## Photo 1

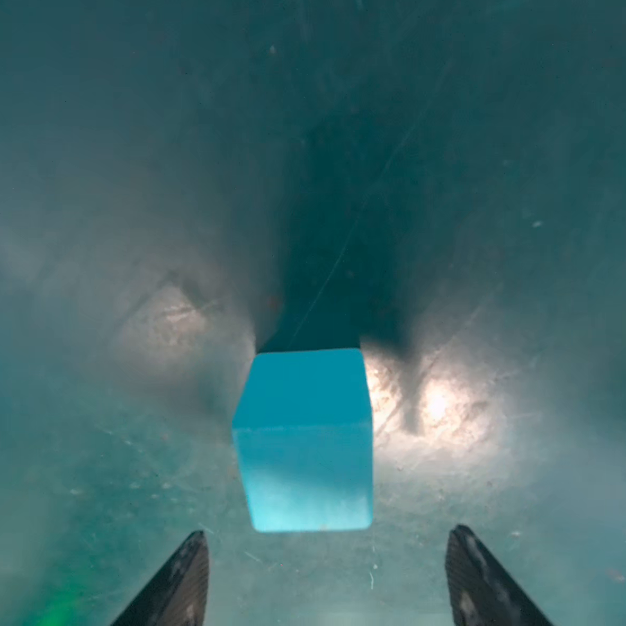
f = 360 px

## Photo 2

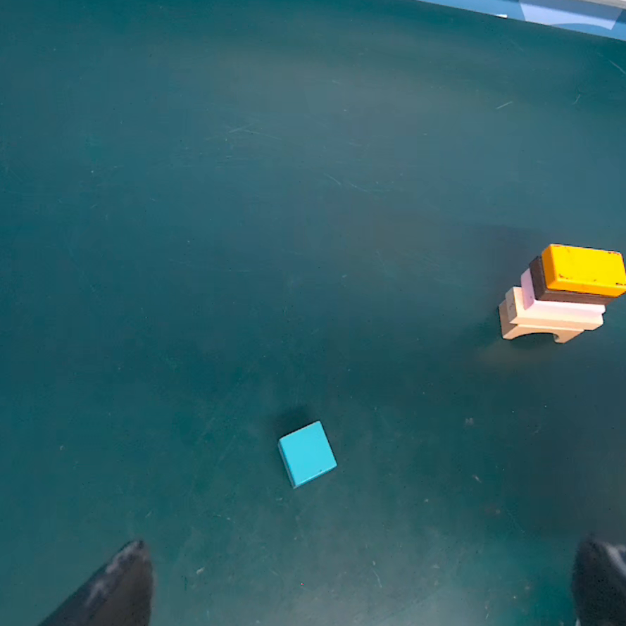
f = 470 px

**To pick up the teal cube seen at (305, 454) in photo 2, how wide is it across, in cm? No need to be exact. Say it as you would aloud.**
Three centimetres

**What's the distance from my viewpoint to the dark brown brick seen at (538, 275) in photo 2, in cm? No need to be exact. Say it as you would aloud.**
Thirty-five centimetres

